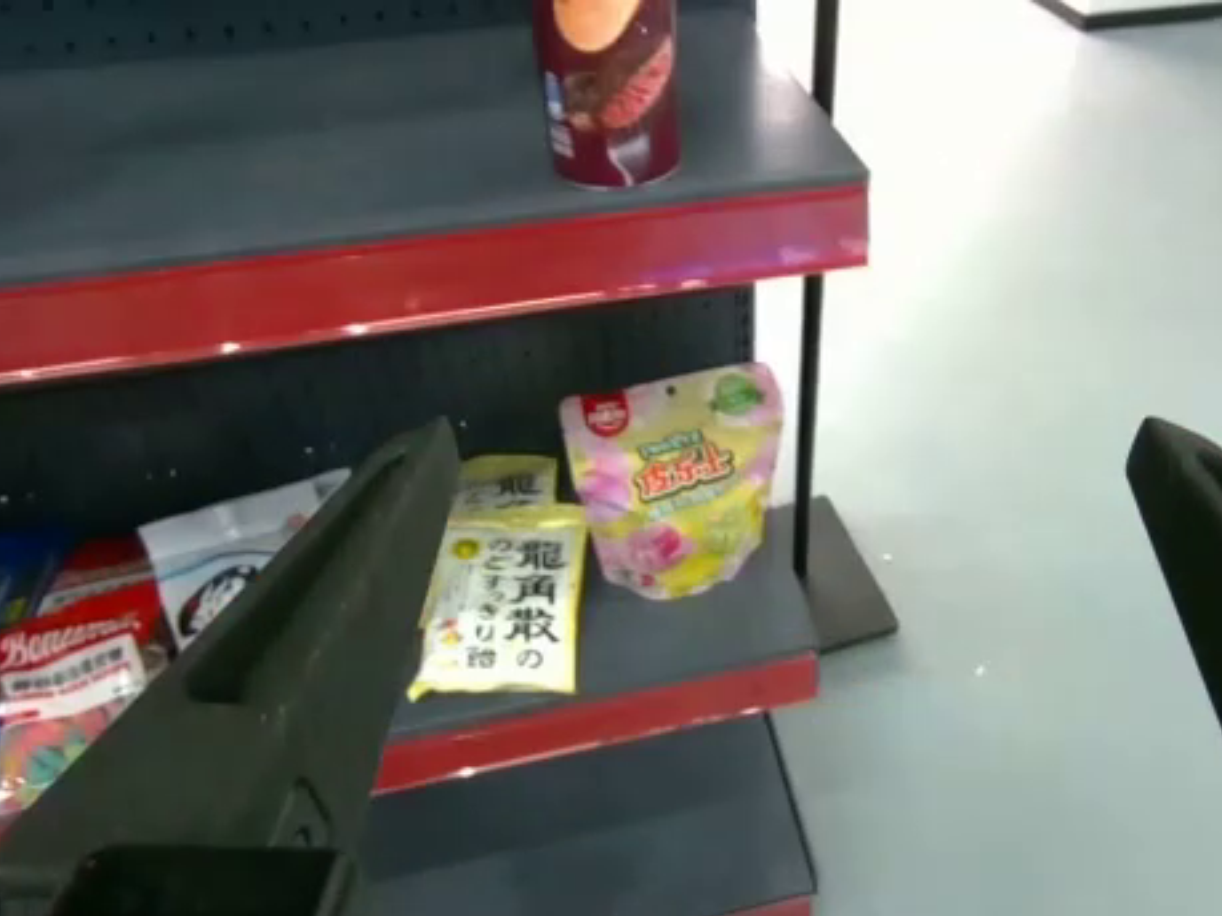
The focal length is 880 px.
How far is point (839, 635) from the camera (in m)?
1.414
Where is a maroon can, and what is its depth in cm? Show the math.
Location: (603, 38)
Edge pixels: (545, 95), (676, 92)
Apparent size = √((676 − 545)² + (95 − 92)²) = 131 px
Real size ≈ 6.1 cm
Depth = focal length × real size ÷ apparent size = 880 × 6.1 ÷ 131 = 41.0 cm
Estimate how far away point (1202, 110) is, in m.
2.912
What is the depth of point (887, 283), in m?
2.200
